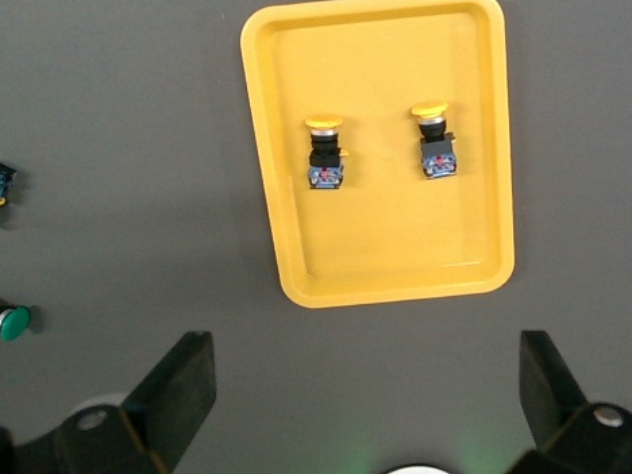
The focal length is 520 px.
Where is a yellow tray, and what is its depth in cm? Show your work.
Pixel: (395, 237)
Opposite edges: (260, 160), (507, 137)
Apparent size = sqrt((507 - 260)^2 + (160 - 137)^2) = 248 px
Real size: about 26.3 cm
Depth = focal length * real size / apparent size = 520 * 26.3 / 248 = 55.1 cm
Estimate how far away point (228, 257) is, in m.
0.617
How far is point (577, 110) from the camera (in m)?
0.572
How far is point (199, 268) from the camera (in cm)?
62.0
